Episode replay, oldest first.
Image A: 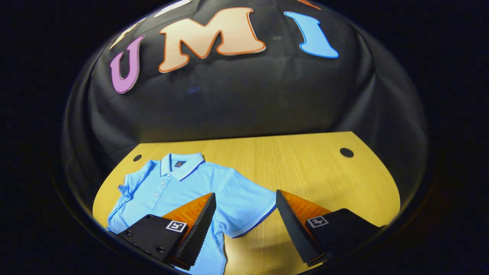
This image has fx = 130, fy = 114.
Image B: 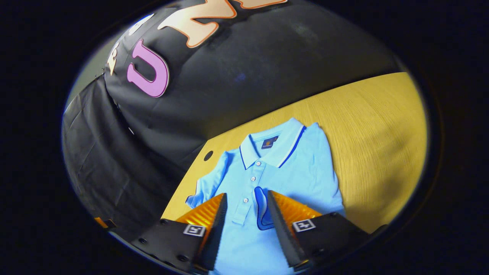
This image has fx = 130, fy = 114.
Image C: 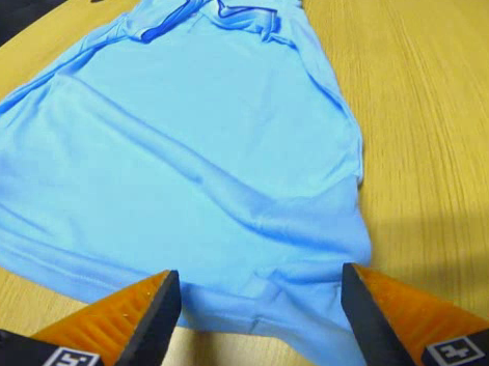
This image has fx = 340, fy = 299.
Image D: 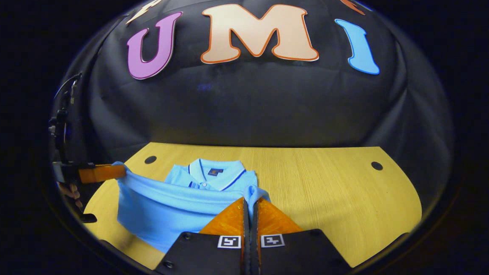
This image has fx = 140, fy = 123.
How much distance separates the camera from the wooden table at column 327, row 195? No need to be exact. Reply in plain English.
The z-distance from the camera to the wooden table at column 327, row 195 is 24 centimetres.
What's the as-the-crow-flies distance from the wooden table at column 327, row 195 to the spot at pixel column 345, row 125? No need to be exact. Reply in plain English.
The Euclidean distance from the wooden table at column 327, row 195 to the spot at pixel column 345, row 125 measures 33 centimetres.
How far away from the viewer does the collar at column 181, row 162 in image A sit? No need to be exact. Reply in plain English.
The depth of the collar at column 181, row 162 in image A is 36 centimetres.
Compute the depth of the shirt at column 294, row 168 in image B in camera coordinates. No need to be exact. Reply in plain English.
The z-distance from the camera to the shirt at column 294, row 168 in image B is 18 centimetres.
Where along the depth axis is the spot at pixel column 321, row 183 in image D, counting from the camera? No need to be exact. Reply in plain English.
Measured from the camera, the spot at pixel column 321, row 183 in image D is 28 centimetres away.
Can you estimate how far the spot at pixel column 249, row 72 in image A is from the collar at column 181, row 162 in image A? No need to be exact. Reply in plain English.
The Euclidean distance from the collar at column 181, row 162 in image A to the spot at pixel column 249, row 72 in image A measures 39 centimetres.
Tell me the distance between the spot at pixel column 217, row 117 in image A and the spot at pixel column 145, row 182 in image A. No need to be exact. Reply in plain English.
The vector from the spot at pixel column 217, row 117 in image A to the spot at pixel column 145, row 182 in image A has a length of 36 centimetres.
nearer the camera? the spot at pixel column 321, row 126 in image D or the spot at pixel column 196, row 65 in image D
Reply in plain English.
When the spot at pixel column 321, row 126 in image D and the spot at pixel column 196, row 65 in image D are compared by distance to the camera, the closer is the spot at pixel column 196, row 65 in image D.
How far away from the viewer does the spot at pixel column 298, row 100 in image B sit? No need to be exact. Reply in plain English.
The spot at pixel column 298, row 100 in image B is at a depth of 32 centimetres.
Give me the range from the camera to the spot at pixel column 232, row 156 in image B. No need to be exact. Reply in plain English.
The estimated depth of the spot at pixel column 232, row 156 in image B from the camera is 33 centimetres.
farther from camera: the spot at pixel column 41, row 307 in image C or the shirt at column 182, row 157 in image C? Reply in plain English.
Given the spot at pixel column 41, row 307 in image C and the shirt at column 182, row 157 in image C, the farther one from the lens is the shirt at column 182, row 157 in image C.
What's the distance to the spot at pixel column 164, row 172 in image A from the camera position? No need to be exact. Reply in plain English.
The z-distance from the camera to the spot at pixel column 164, row 172 in image A is 32 centimetres.
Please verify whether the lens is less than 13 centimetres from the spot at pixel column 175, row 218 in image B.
no
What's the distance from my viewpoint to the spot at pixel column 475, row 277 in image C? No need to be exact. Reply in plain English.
The image puts the spot at pixel column 475, row 277 in image C at a depth of 14 centimetres.
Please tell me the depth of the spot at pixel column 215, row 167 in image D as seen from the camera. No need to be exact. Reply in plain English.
The distance from the camera to the spot at pixel column 215, row 167 in image D is 39 centimetres.
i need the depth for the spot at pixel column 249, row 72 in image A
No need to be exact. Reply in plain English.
Measured from the camera, the spot at pixel column 249, row 72 in image A is 33 centimetres away.
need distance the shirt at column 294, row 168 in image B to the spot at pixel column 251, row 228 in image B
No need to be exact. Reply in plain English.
The straight-line distance between the shirt at column 294, row 168 in image B and the spot at pixel column 251, row 228 in image B is 13 centimetres.
